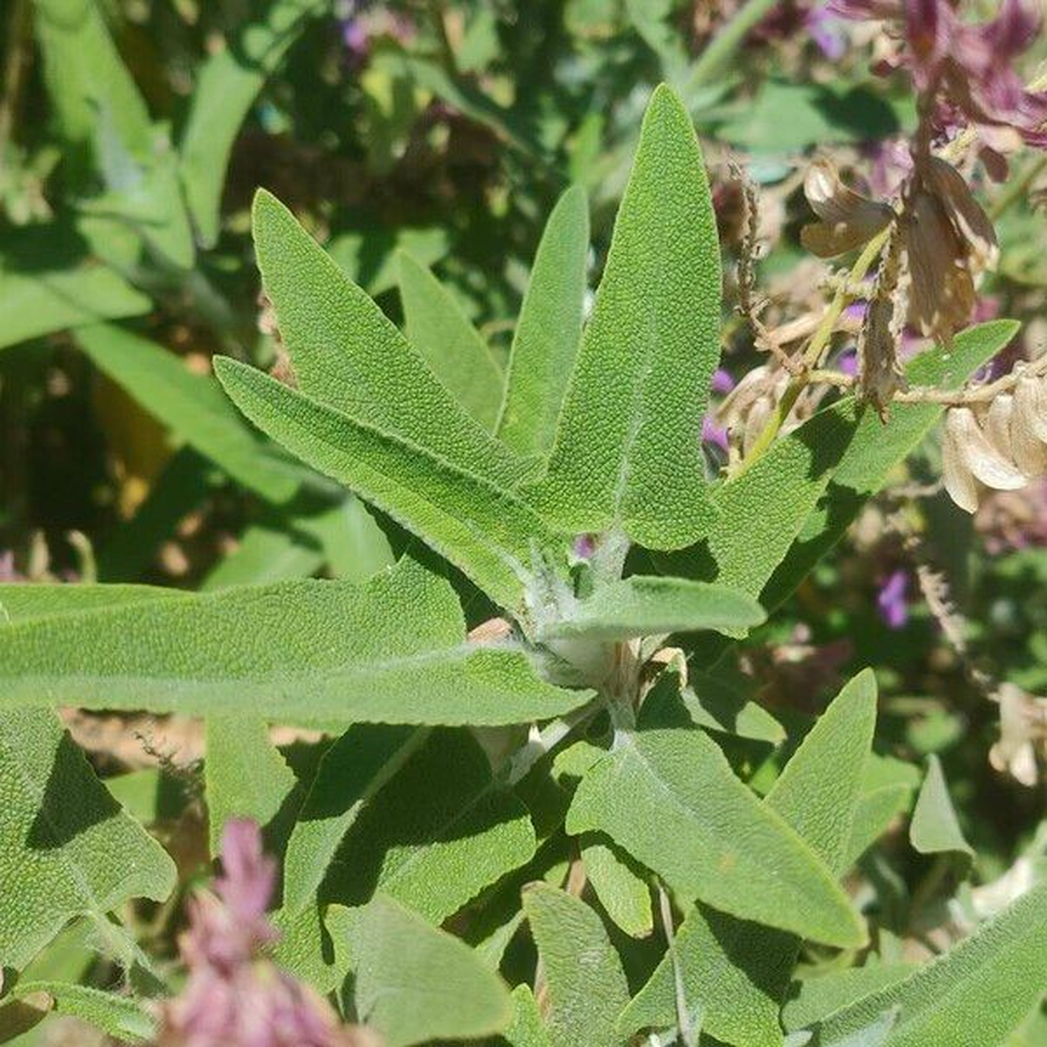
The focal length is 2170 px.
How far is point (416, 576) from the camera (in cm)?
28.1
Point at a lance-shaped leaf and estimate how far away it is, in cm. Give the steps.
Position in the image: (646, 356)
Endpoints: (622, 527), (670, 91)
Size in the image = sqrt((670 - 622)^2 + (527 - 91)^2) = 439 px
Real size ≈ 5.5 cm
Distance from the camera = focal length * real size / size in the image = 2170 * 5.5 / 439 = 27.2 cm
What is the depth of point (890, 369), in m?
0.272
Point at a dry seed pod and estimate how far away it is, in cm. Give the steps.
Position in the image: (972, 461)
Endpoints: (950, 409), (995, 489)
Size in the image = sqrt((995 - 950)^2 + (489 - 409)^2) = 92 px
Real size ≈ 1.2 cm
Distance from the camera = focal length * real size / size in the image = 2170 * 1.2 / 92 = 28.3 cm
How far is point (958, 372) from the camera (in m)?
0.295
